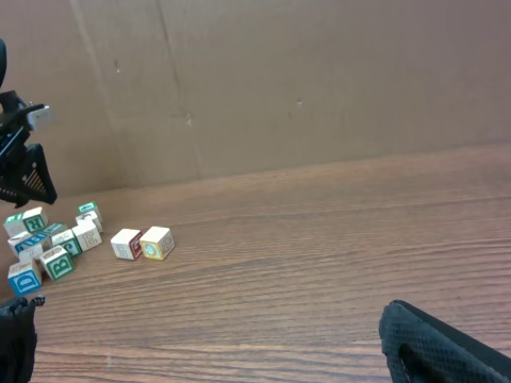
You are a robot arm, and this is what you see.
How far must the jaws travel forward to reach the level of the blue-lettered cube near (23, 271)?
Along the gripper's pointing direction, the blue-lettered cube near (23, 271) lies ahead of the fingertips by 27.4 cm.
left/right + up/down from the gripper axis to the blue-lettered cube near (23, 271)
To center the blue-lettered cube near (23, 271) on the tool axis, the gripper moves 24.2 cm to the left and 20.0 cm down.
